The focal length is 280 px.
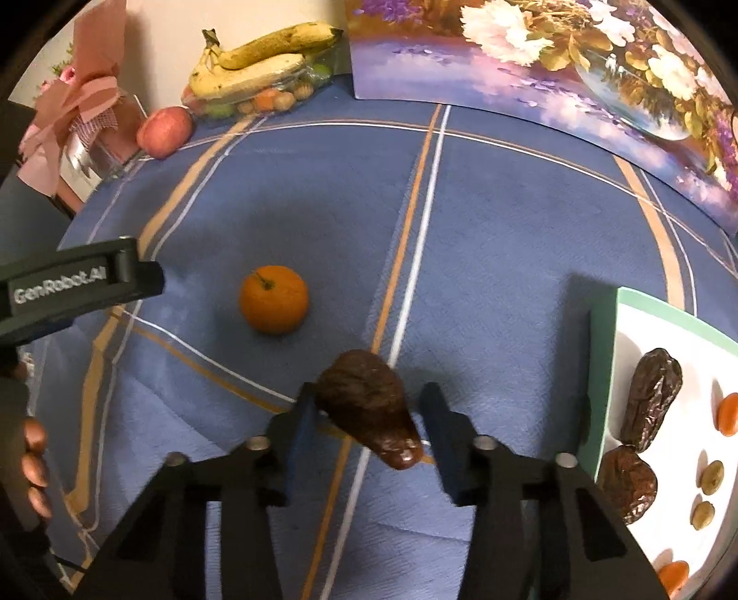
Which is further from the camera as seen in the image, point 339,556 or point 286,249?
point 286,249

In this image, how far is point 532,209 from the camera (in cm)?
15.4

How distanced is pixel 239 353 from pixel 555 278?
0.184 m

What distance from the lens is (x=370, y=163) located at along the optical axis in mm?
186

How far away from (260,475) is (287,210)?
0.164 metres

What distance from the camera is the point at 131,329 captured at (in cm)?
16.4

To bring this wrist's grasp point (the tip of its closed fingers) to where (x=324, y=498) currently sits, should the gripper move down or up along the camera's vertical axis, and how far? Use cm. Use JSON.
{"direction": "down", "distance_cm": 5.0}

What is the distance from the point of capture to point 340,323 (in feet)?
0.474

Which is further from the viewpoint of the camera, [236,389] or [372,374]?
[236,389]

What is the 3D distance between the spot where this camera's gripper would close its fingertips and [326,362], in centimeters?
2.7

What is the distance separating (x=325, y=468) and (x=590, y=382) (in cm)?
13.9

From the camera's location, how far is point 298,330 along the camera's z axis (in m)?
0.146

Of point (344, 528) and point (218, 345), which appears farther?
point (218, 345)

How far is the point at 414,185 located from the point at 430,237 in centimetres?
4.4

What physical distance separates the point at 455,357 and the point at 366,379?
0.048 m

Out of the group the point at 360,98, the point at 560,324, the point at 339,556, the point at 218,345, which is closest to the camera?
the point at 339,556

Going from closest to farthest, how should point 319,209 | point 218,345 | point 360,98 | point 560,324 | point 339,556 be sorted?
1. point 339,556
2. point 560,324
3. point 218,345
4. point 319,209
5. point 360,98

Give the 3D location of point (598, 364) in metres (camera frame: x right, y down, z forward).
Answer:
(0.114, 0.024, 0.104)

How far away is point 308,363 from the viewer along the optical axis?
5.47 inches

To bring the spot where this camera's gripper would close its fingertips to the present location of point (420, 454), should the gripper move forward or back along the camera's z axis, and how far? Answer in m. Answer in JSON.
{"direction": "back", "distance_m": 0.023}

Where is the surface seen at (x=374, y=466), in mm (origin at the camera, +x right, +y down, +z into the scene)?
(3, 69, 117)

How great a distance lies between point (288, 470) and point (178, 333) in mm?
137

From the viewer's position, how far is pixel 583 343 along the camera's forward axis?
121 mm

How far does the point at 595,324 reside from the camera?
11.8 cm

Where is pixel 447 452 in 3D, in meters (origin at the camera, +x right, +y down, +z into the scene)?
(0.025, 0.042, 0.079)

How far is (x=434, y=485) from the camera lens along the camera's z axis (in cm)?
11.0

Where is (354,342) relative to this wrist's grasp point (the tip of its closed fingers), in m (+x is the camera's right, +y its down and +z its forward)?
(-0.007, -0.024, 0.011)
